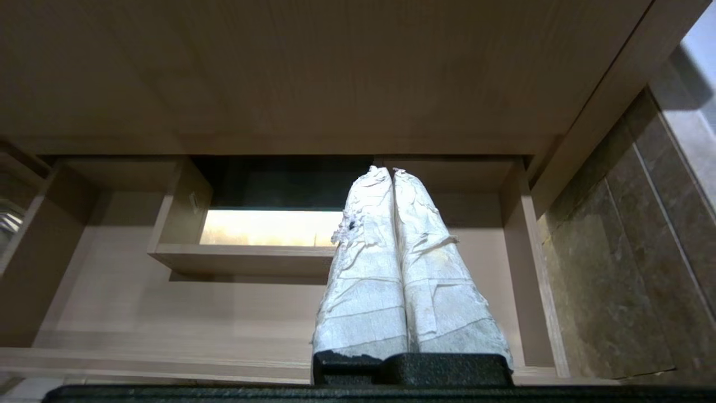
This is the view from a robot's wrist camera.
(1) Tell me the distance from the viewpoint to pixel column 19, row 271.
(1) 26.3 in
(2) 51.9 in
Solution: 1
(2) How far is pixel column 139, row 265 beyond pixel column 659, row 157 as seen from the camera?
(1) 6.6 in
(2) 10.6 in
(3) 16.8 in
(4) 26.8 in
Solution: 2
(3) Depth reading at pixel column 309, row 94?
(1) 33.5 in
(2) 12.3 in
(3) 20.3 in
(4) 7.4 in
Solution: 3
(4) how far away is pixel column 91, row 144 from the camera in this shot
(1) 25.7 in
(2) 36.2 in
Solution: 1
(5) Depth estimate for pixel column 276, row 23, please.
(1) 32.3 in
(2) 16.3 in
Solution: 2
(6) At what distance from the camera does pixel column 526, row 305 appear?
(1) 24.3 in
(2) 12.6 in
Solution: 1
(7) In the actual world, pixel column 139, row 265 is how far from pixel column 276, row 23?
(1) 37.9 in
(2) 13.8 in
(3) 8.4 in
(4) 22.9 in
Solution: 4
